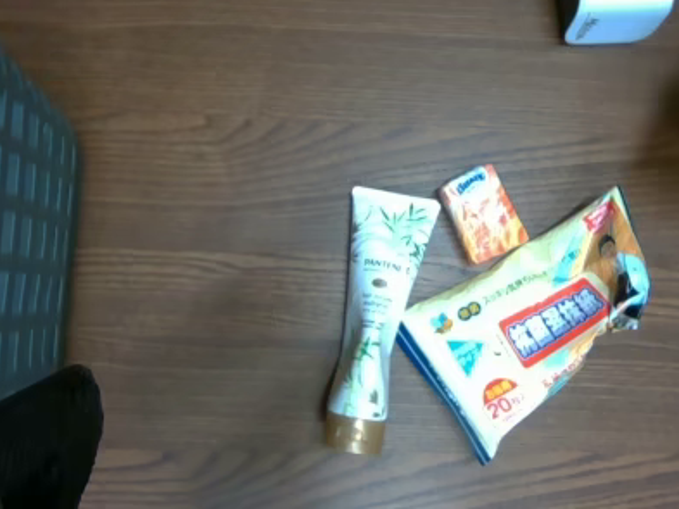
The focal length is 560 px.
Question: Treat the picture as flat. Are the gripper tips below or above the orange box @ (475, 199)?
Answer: Below.

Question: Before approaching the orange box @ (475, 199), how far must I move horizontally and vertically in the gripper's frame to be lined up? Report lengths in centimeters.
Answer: 7.9 cm right, 14.0 cm down.

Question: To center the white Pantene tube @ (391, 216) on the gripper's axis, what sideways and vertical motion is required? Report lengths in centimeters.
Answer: 0.6 cm right, 15.2 cm down.

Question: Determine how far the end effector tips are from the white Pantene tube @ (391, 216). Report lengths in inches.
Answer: 15.2 in.

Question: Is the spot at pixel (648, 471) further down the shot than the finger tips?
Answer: Yes.

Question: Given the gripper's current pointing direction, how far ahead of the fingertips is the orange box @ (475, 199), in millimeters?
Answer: 364 mm.

